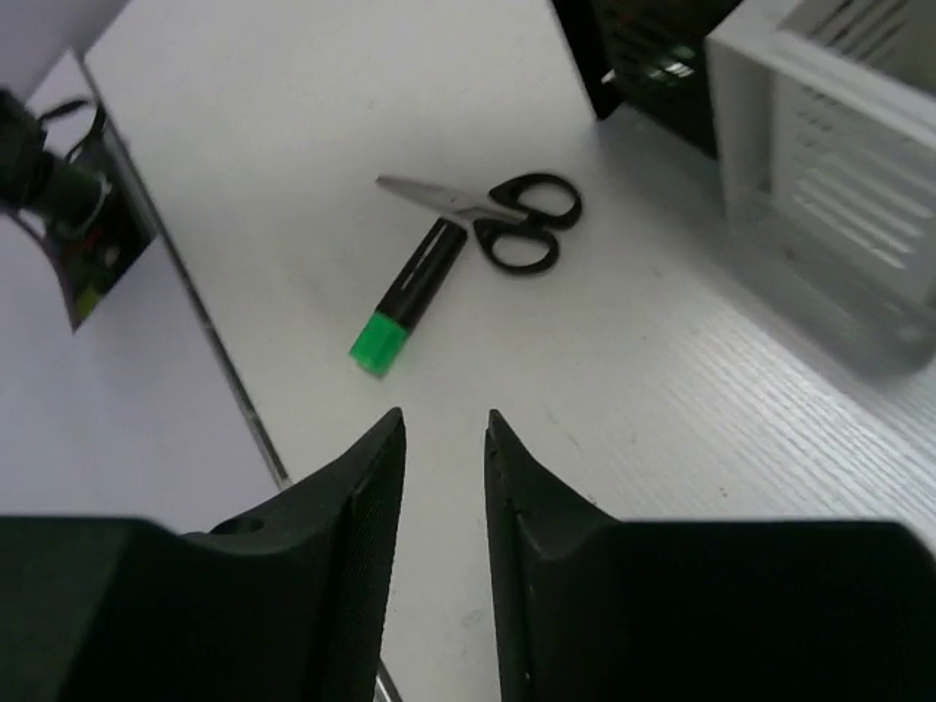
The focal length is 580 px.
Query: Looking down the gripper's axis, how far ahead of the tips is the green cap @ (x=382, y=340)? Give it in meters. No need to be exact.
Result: 0.15 meters from the fingertips.
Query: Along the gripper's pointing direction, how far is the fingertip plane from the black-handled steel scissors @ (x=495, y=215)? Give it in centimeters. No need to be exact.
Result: About 21 centimeters along the axis.
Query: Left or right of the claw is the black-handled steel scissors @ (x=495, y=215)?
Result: Right, no doubt.
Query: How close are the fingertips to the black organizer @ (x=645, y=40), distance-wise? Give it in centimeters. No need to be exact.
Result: 21 centimeters in a straight line.
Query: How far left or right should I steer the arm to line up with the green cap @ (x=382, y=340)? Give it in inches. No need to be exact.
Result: 2 inches to the left or so.
